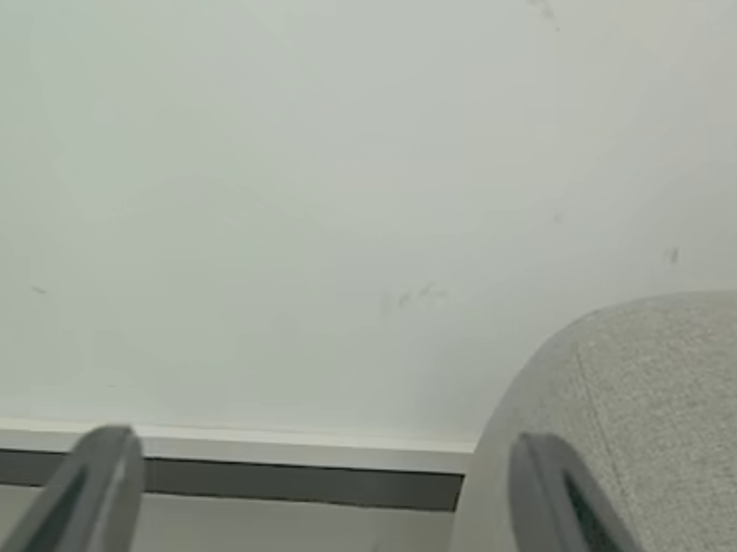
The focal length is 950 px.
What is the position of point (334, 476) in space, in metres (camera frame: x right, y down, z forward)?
(-0.031, 0.177, 0.813)

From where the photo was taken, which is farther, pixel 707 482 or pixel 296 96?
pixel 296 96

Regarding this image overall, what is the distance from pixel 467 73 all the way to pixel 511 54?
0.032 meters

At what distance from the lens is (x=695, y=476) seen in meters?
0.341

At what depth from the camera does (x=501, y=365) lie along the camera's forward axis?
0.766 meters

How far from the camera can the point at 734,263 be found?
2.377 ft

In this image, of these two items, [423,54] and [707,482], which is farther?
[423,54]

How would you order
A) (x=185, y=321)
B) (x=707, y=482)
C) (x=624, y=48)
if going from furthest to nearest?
1. (x=185, y=321)
2. (x=624, y=48)
3. (x=707, y=482)

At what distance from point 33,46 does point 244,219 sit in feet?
0.616

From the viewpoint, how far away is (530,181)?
70.0cm

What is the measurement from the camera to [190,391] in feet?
2.578

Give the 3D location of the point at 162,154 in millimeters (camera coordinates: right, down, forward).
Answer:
(-152, -88, 695)

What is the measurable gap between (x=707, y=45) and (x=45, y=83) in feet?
1.495

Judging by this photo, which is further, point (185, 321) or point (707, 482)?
point (185, 321)

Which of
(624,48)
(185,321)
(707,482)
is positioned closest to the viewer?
(707,482)

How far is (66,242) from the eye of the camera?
28.60 inches

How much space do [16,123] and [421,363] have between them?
359mm

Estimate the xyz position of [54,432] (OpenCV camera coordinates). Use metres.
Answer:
(-0.272, 0.135, 0.790)

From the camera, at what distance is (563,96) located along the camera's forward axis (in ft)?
2.206

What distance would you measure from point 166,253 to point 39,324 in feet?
0.424

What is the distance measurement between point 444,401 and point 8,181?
0.386m

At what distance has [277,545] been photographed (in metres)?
0.778

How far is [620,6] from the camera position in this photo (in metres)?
0.646
